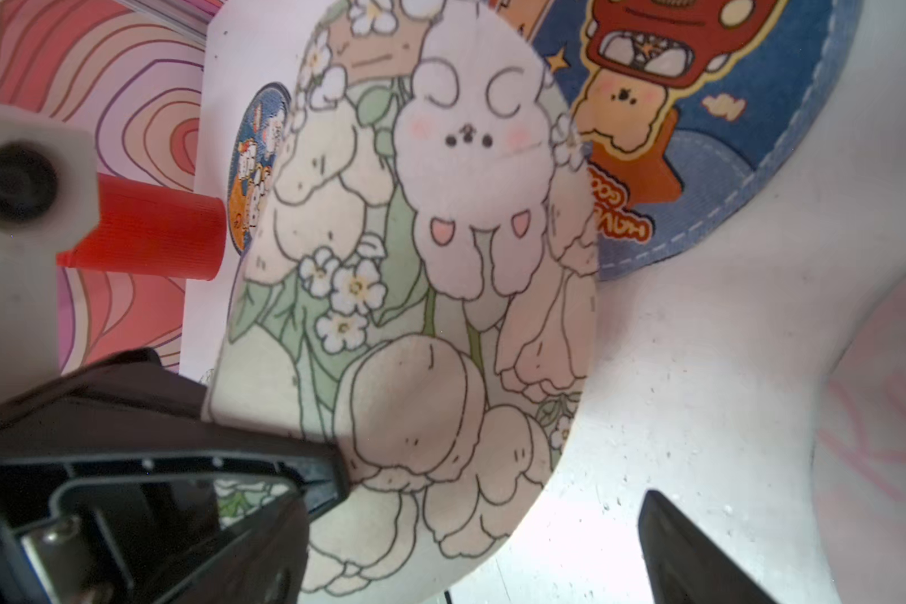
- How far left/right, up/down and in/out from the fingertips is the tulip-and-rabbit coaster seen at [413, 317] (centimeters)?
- 2.0cm to the left, 3.1cm up and 3.8cm forward.
